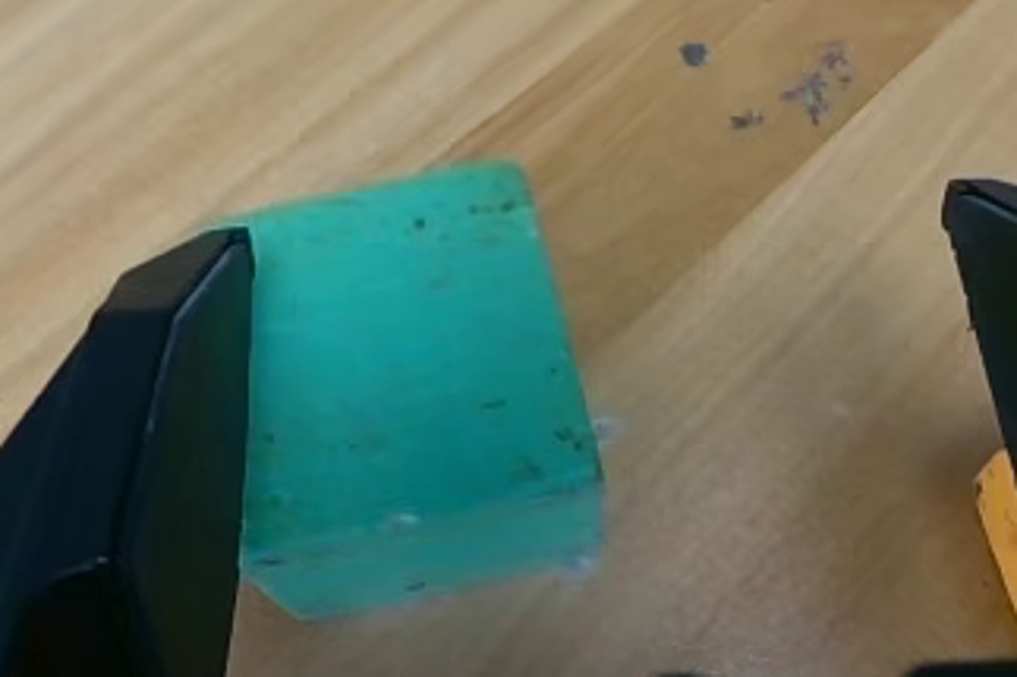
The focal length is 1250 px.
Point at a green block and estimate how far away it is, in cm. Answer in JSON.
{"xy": [420, 420], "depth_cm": 12.9}
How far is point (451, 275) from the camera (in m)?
0.136
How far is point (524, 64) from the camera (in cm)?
19.7
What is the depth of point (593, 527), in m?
0.141
